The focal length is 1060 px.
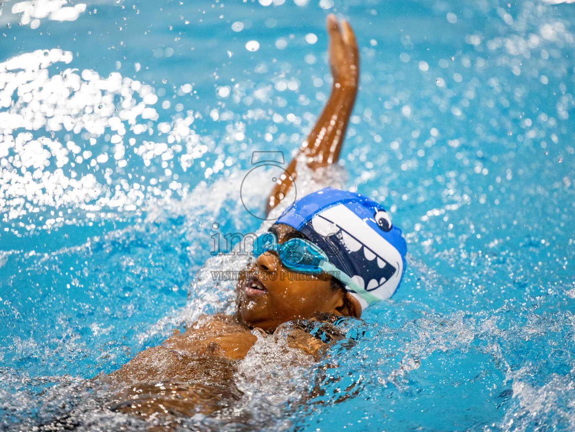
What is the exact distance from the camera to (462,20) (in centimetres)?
1041

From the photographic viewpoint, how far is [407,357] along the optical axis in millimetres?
4483

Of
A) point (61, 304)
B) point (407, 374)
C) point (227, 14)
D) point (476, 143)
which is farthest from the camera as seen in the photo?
point (227, 14)

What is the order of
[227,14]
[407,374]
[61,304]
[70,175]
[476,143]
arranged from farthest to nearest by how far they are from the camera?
[227,14] > [476,143] > [70,175] > [61,304] > [407,374]

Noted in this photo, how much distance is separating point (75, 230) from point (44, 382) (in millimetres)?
2666

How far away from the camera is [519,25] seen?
1010cm

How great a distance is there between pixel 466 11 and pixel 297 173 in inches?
189

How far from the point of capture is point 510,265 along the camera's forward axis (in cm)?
653

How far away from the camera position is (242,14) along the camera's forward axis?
10.1 meters

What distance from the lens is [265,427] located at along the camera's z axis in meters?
3.73

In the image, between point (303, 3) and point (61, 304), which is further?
point (303, 3)

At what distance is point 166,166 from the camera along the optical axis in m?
7.60

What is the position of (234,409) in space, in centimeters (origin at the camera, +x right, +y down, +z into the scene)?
(-19, 68, 374)

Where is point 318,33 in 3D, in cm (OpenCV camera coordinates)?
(29, -173, 1011)

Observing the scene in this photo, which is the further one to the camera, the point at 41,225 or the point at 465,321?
the point at 41,225

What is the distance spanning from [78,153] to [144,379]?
3.61 metres

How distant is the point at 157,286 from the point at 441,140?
10.3 ft

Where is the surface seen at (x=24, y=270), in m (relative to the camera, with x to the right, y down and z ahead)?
(-1.54, 0.32, 6.17)

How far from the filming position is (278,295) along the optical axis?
14.6ft

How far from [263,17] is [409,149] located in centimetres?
250

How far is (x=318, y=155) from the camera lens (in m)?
6.39

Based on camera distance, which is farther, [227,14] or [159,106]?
[227,14]

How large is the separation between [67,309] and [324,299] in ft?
6.08
